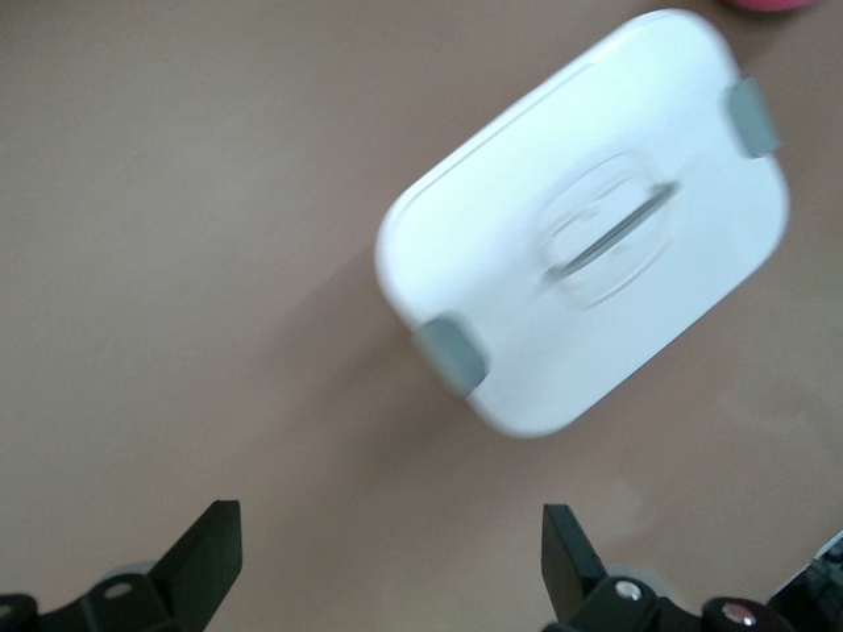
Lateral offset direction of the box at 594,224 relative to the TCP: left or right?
right
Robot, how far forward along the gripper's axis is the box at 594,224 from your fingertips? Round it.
25 centimetres
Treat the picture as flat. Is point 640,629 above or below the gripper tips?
below
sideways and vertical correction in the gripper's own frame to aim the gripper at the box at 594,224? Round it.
14 centimetres right and 12 centimetres up
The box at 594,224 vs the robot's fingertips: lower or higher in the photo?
higher
